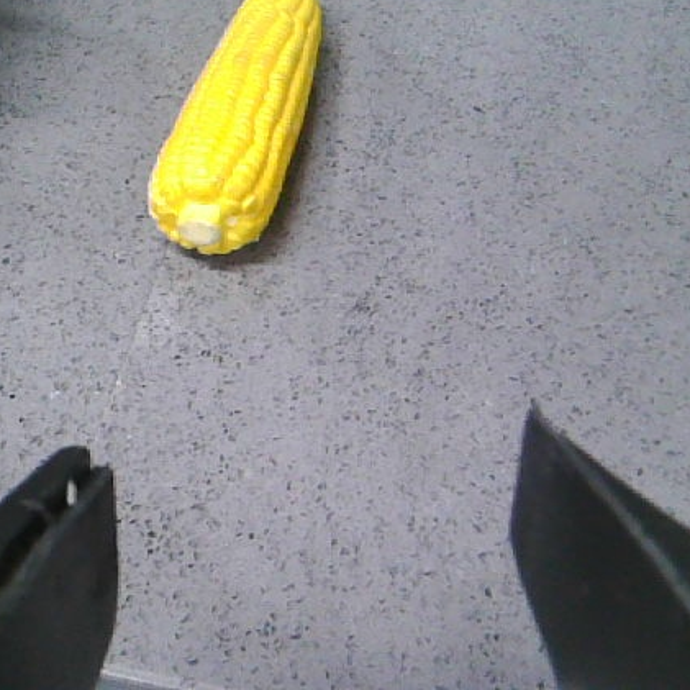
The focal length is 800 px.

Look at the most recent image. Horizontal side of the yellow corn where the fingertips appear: right
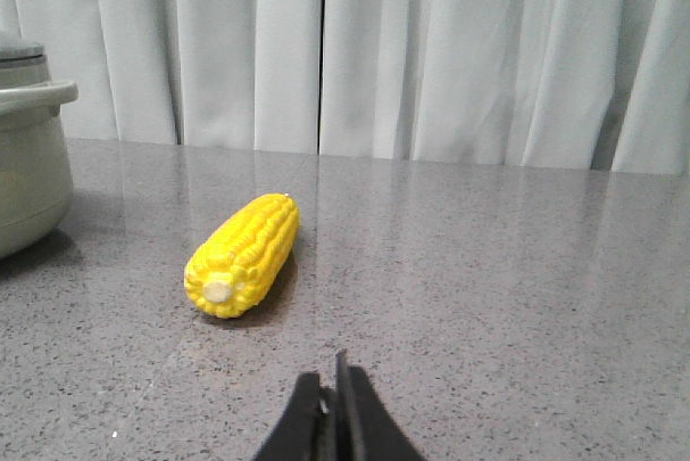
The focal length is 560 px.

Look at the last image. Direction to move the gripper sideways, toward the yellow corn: left.
